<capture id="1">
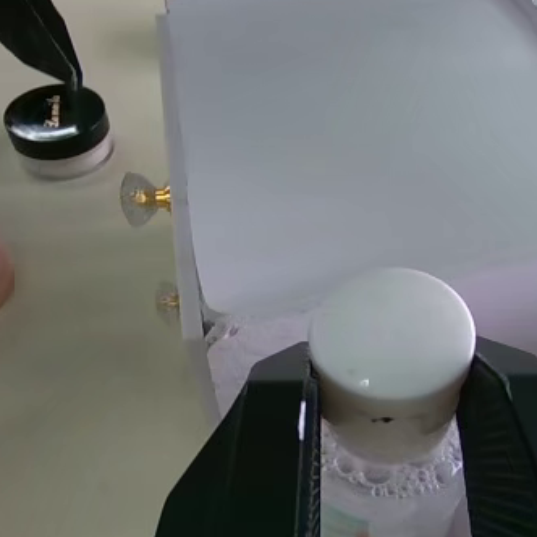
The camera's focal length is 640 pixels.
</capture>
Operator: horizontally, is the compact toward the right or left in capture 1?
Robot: Left
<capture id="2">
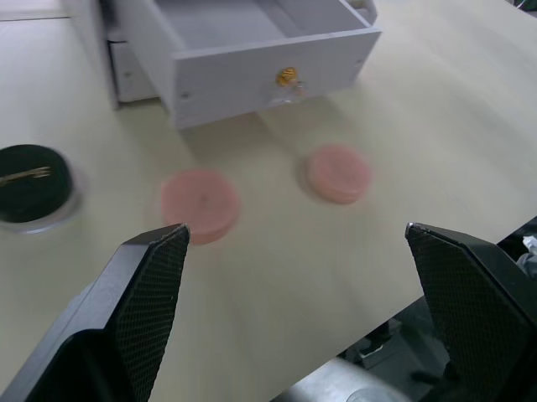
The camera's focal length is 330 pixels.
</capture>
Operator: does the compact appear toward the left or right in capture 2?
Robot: Left
